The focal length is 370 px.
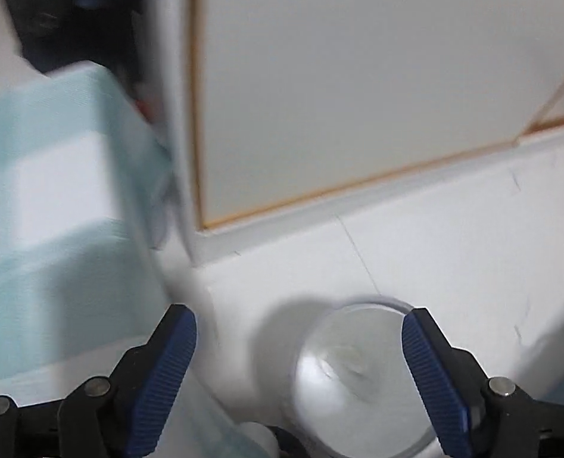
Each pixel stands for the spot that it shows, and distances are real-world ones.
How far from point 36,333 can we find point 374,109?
0.430 m

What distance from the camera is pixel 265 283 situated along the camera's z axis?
63.4 cm

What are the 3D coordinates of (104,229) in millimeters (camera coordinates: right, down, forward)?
(-101, 0, 193)

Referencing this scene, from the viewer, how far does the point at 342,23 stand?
29.2cm

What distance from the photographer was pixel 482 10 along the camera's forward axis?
1.061 feet

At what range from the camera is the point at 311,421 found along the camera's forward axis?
1.142 ft

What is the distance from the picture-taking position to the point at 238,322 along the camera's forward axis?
596mm

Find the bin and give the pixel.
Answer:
(360, 389)

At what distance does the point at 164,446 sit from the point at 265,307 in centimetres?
46.8

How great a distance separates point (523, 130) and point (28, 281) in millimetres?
967

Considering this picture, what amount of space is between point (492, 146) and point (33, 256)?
86.2cm

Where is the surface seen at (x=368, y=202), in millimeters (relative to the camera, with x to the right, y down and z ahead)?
(168, -52, 696)

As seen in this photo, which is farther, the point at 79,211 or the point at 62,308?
the point at 79,211

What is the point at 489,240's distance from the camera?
0.735 meters

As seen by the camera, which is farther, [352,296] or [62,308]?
[352,296]

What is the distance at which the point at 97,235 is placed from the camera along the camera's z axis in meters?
0.191

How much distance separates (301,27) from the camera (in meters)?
0.281

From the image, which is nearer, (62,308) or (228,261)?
(62,308)
